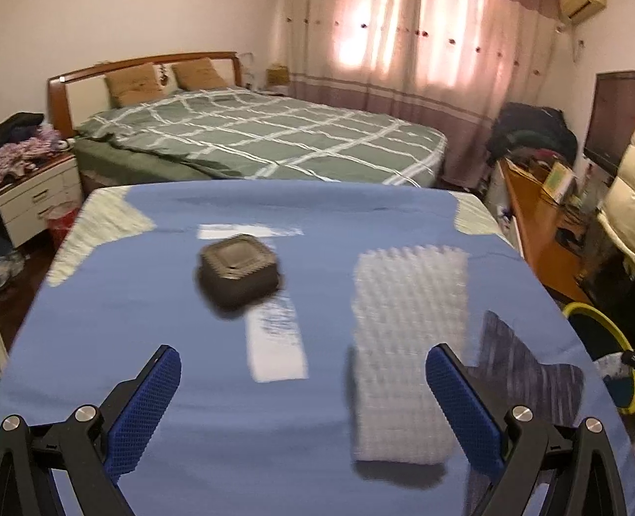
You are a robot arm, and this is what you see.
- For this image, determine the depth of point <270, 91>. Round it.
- 3.12 metres.
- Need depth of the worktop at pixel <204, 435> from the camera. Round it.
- 0.16 metres.
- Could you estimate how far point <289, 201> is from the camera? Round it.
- 0.39 metres.
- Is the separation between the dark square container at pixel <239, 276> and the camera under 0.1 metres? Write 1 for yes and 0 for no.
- 0
